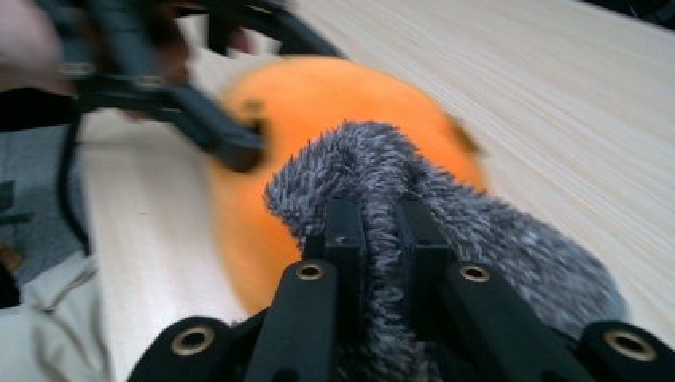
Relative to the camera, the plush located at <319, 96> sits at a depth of 14.0 cm.
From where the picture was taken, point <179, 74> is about 19.6 cm away.
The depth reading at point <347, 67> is 14.4 cm.
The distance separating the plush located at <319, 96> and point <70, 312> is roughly 27.0 cm.
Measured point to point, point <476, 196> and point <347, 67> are 7.6 cm apart.
